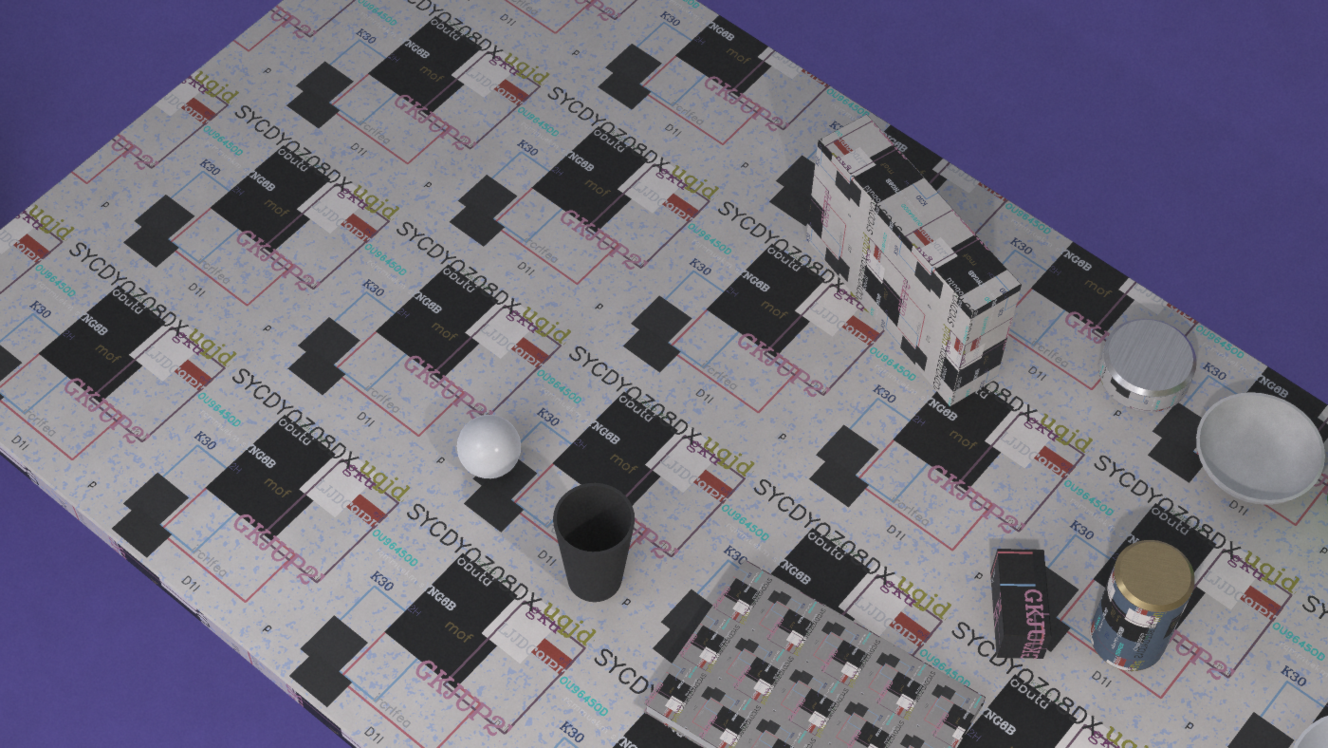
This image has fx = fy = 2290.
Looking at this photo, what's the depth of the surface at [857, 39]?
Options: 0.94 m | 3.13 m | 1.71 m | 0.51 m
3.13 m
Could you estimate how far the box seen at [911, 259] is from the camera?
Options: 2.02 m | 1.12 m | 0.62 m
2.02 m
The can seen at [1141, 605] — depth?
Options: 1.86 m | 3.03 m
1.86 m
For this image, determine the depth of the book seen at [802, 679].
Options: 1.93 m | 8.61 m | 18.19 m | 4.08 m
1.93 m
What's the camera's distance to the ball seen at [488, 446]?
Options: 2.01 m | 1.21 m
2.01 m
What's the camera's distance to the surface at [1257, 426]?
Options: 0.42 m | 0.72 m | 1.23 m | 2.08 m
2.08 m
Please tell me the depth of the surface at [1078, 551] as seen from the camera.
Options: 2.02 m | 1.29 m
2.02 m
